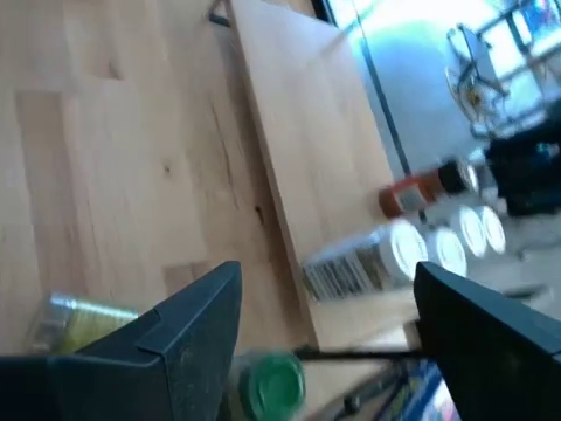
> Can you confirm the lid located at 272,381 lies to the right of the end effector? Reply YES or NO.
NO.
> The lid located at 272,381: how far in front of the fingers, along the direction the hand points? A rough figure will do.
9 centimetres.
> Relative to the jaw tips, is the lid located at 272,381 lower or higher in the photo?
Lower.
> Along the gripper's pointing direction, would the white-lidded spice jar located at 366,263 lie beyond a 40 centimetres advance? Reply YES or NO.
NO.
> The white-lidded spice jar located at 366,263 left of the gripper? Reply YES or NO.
NO.
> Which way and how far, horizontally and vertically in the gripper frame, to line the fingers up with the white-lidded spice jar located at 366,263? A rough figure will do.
Right 5 centimetres and down 9 centimetres.
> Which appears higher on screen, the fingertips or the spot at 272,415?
The fingertips.
